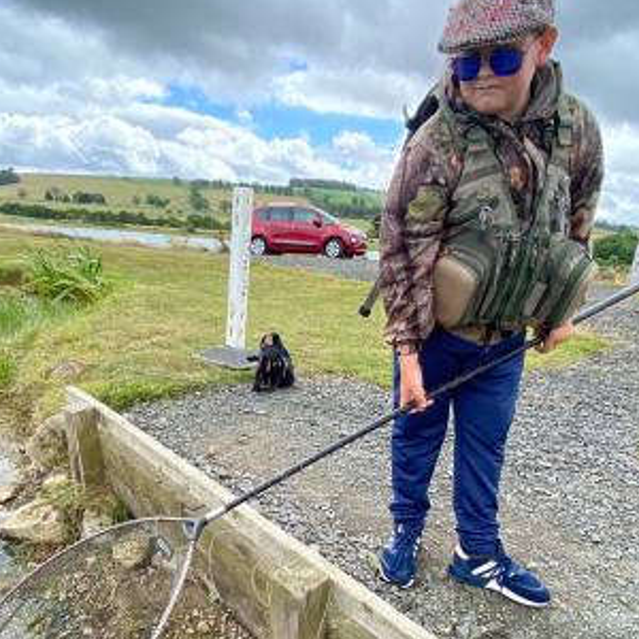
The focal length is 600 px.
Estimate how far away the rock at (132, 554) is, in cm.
313.3
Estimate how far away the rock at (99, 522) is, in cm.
432.0
